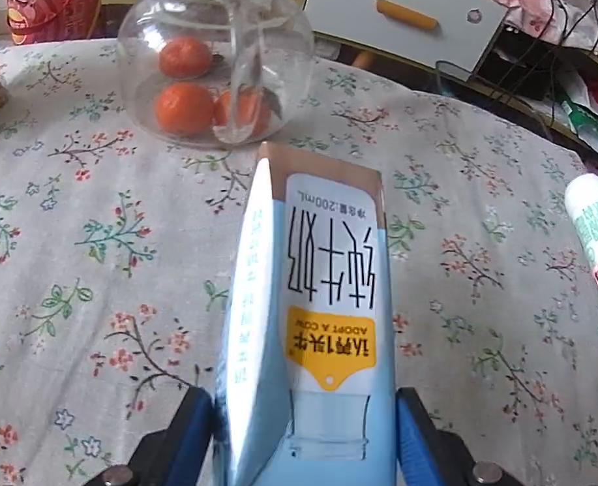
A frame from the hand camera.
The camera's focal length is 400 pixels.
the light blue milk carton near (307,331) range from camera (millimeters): 108
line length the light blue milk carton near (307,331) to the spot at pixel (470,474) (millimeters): 57
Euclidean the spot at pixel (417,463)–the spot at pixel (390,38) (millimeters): 772
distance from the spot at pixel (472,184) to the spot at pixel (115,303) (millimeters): 280
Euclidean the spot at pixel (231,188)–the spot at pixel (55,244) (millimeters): 109
